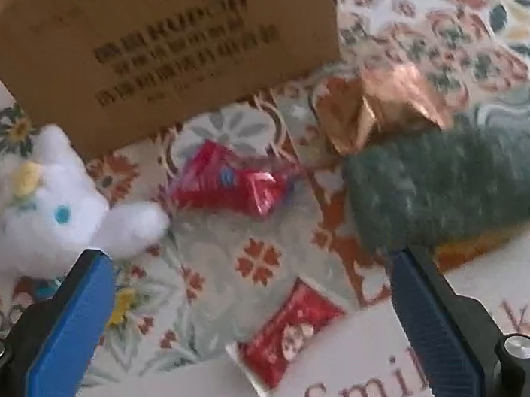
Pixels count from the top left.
Prompt: Which is the more compact object in reality, the dark green knitted cloth near [463, 183] or the brown wrapper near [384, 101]?
1) the brown wrapper
2) the dark green knitted cloth
Response: 1)

Prompt: So in this shot, is the white plush right or left of the dark green knitted cloth near [463, 183]?
1) right
2) left
Response: 2)

Prompt: Which direction, right or left, gets the white plush over to the brown wrapper?
1) right
2) left
Response: 1)

Prompt: Vertical direction only, in the image: which way is the brown wrapper from the white plush, up or down?
1) up
2) down
Response: 1)

